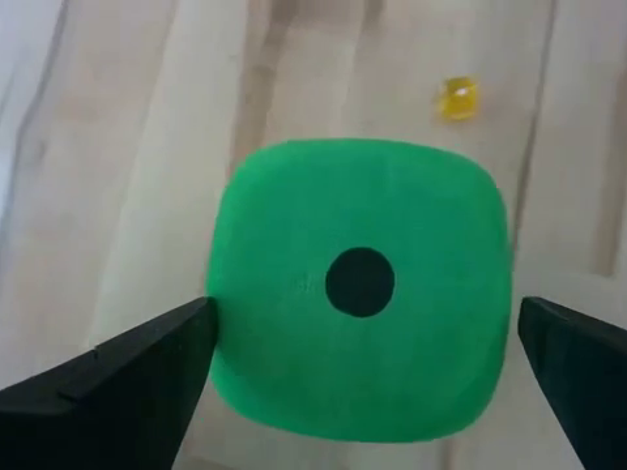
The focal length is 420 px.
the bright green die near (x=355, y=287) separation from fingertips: 10 mm
